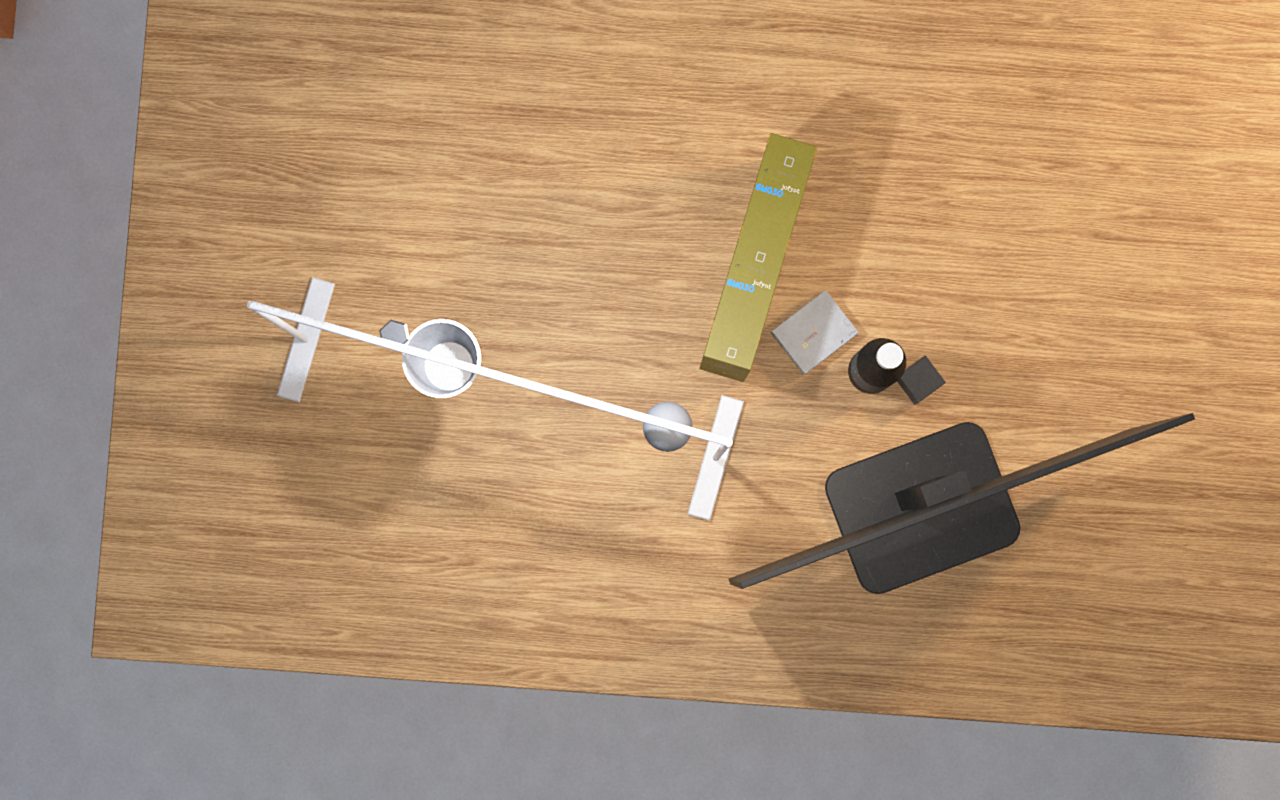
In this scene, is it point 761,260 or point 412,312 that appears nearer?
point 761,260

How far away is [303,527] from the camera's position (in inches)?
115.75

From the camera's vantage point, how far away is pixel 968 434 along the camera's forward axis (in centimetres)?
293.8

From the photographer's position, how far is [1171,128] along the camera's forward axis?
2.974 metres

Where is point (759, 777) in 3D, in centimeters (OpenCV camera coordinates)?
(19.2, 60.7, 366.8)

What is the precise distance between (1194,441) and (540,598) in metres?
0.868

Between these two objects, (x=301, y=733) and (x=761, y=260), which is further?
(x=301, y=733)

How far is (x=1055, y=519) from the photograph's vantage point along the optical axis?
2940 millimetres

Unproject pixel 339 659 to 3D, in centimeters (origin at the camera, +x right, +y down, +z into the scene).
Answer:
(-38.6, 33.3, 292.9)

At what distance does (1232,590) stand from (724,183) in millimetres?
839

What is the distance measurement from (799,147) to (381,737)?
1.381 m

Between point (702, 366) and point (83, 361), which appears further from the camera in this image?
point (83, 361)

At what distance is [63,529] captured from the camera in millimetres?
3695

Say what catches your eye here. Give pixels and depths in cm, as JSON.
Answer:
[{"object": "ball", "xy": [667, 435], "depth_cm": 255.9}, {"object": "cup", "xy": [446, 346], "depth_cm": 266.0}]

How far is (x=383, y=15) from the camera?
298.5cm

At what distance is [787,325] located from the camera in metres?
2.930

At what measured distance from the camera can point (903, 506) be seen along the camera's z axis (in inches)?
113.83

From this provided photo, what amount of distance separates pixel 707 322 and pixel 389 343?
565 millimetres
